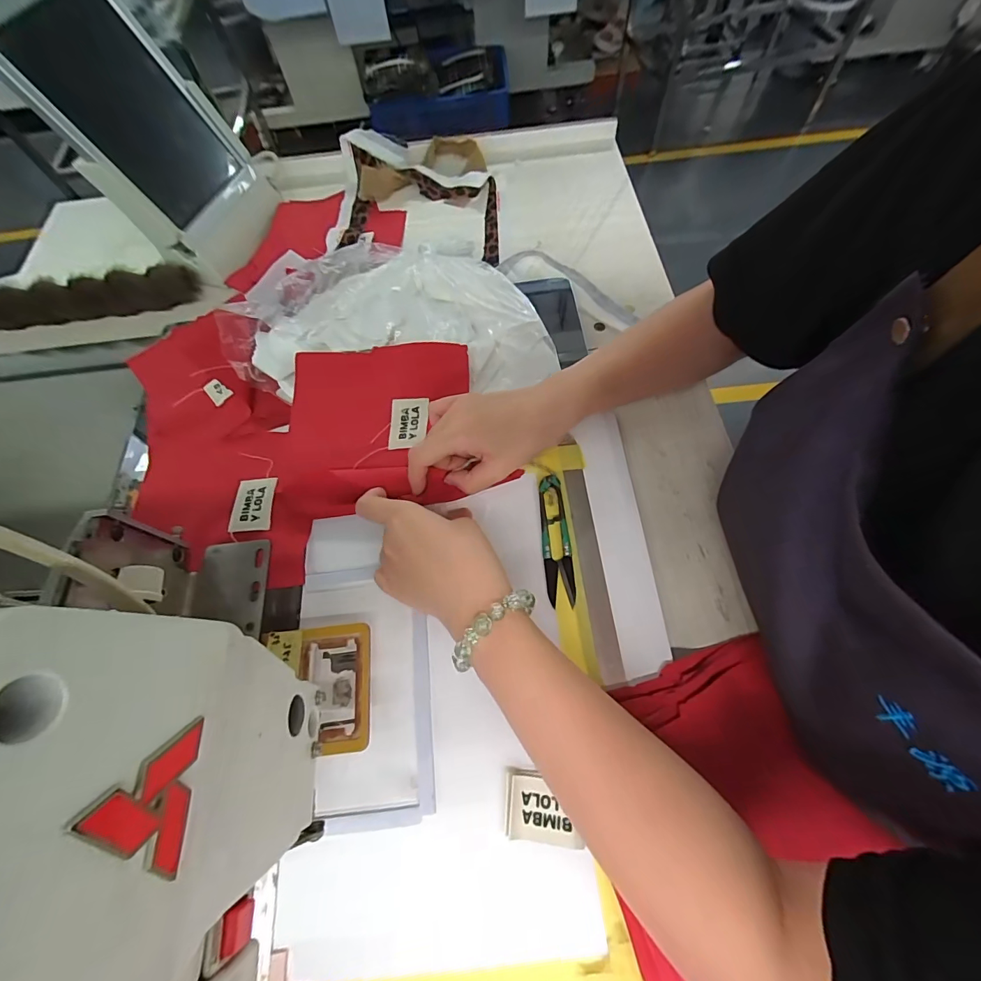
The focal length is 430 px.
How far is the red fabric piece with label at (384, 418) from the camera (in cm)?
38.3
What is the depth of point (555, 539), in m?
0.338
